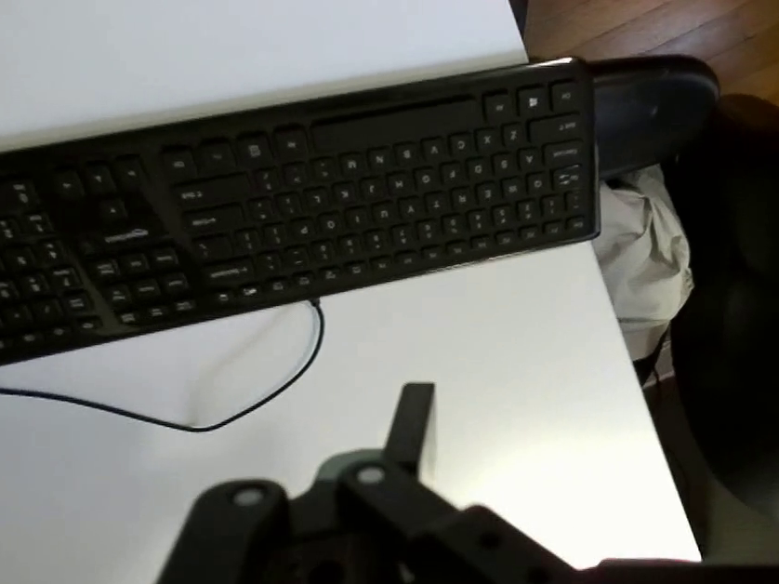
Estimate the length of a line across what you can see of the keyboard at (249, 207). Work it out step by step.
Actual size: about 13.5 cm
Edge pixels: (233, 113), (267, 306)
Apparent size = sqrt((267 - 233)^2 + (306 - 113)^2) = 196 px
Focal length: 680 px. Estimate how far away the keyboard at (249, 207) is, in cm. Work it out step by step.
Distance from the camera = focal length * actual size / apparent size = 680 * 13.5 / 196 = 46.8 cm
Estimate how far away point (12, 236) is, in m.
0.43
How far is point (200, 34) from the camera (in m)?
0.41
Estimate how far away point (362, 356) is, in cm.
56.6
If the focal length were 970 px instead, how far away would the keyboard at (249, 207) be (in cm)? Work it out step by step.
Distance from the camera = focal length * actual size / apparent size = 970 * 13.5 / 196 = 66.8 cm
